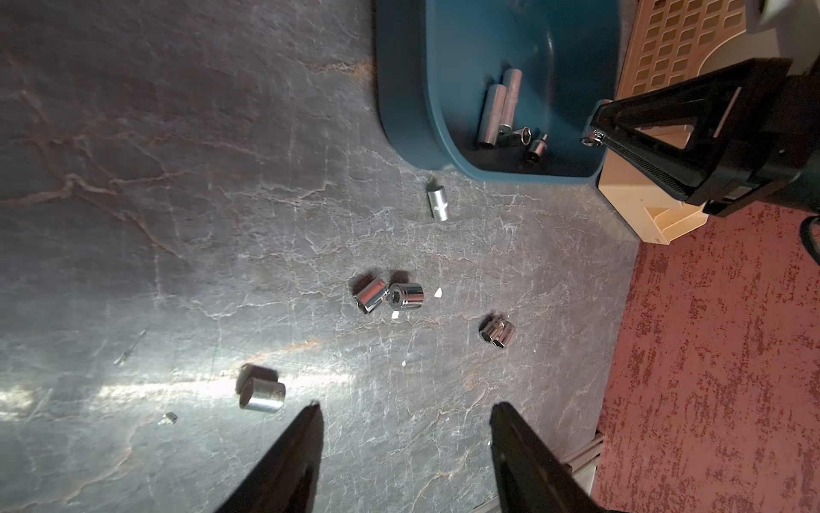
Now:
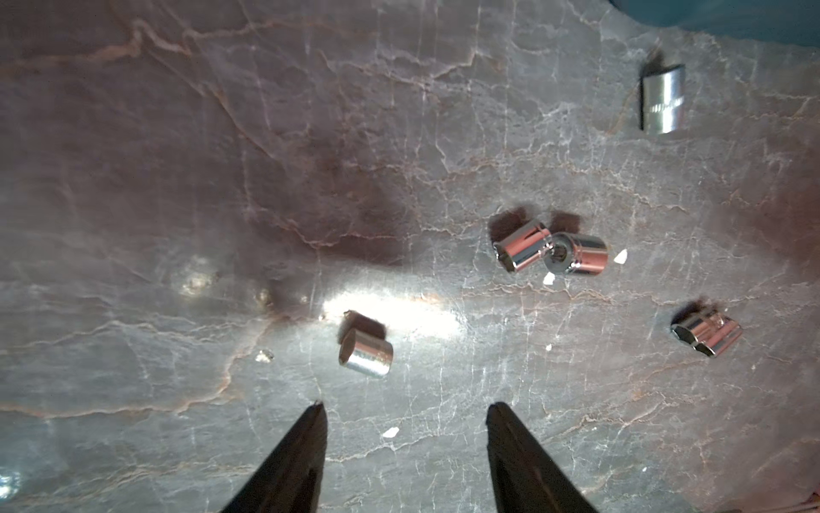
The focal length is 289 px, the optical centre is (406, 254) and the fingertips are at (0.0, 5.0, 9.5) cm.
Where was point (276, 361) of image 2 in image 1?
[179, 421]
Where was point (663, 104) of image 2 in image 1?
[439, 206]
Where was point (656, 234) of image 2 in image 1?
[456, 276]
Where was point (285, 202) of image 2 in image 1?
[190, 288]
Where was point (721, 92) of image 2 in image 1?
[471, 195]
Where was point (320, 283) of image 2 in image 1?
[220, 346]
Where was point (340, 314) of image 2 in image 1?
[238, 369]
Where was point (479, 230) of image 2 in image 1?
[343, 288]
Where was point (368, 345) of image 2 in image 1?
[264, 388]
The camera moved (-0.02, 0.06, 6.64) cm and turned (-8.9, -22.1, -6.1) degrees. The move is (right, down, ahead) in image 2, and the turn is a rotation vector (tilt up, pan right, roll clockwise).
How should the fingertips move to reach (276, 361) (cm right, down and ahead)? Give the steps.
Match in image 1: (179, 421)
Lens distortion: small
Without the rotation = (179, 421) rotated by (8.9, 22.1, 6.1) degrees = (321, 328)
Shift in x = 321 - 276 = 45 px
Pixels from centre = 321 - 406 = -85 px
Depth = (focal length * move right - pixels from centre * move ahead) / shift = (289 * (-0.02) - (-85) * 6.64) / 45 = (-5.78 - (-564.4)) / 45 = 558.62 / 45 = 12.4 cm
Right of the camera ~ -5.6 cm
Down from the camera ~ 4.3 cm
From the fingertips = (right, down, depth) - fingertips = (-5.6, 4.3, 12.4) - (0.0, 5.0, 9.5) = (-5.6, -0.7, 2.9) cm
Would the fingertips close on that exact spot? no
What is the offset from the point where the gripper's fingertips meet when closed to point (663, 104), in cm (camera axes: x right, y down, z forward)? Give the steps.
Match in image 1: (439, 206)
Lens distortion: small
Without the rotation = (439, 206) rotated by (8.9, 22.1, 6.1) degrees = (577, 159)
Shift in x = 577 - 663 = -86 px
Pixels from centre = 577 - 406 = 171 px
Depth = (focal length * move right - pixels from centre * move ahead) / shift = (289 * (-0.02) - 171 * 6.64) / (-86) = (-5.78 - 1135.44) / (-86) = -1141.22 / (-86) = 13.3 cm
Right of the camera ~ 11.9 cm
Down from the camera ~ -6.6 cm
From the fingertips = (right, down, depth) - fingertips = (11.9, -6.6, 13.3) - (0.0, 5.0, 9.5) = (11.9, -11.6, 3.8) cm
Would the fingertips close on that exact spot? no
